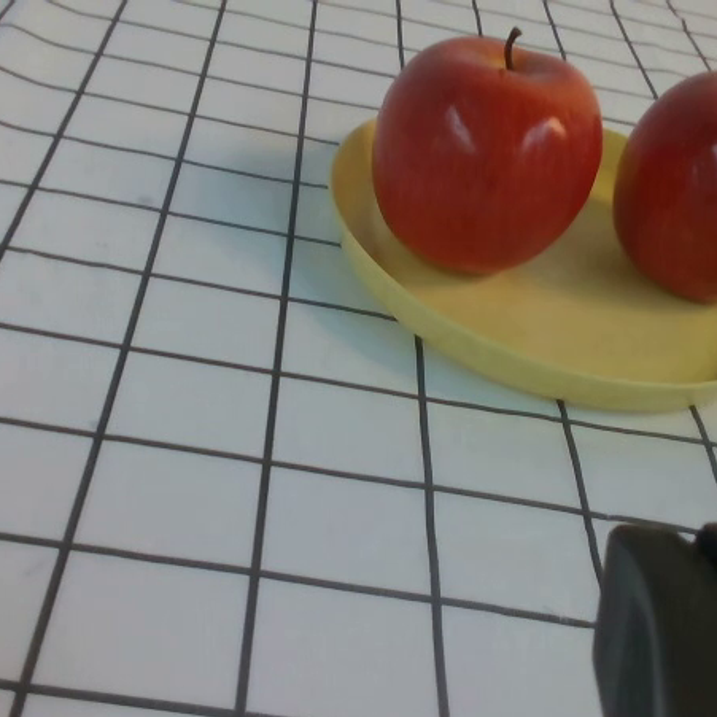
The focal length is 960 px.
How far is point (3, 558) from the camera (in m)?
0.239
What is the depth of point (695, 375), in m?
0.342
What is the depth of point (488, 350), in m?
0.307
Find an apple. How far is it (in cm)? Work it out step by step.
Position in the image: (487, 150)
Edges: (414, 252), (547, 56)
Span in pixels = √((547 - 414)² + (252 - 56)²) = 237 px
Real span ≈ 8.0 cm
Distance from the camera = focal length · real span / span in pixels = 960 · 8.0 / 237 = 32.4 cm
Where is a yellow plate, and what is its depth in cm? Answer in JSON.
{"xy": [571, 326], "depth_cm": 35.2}
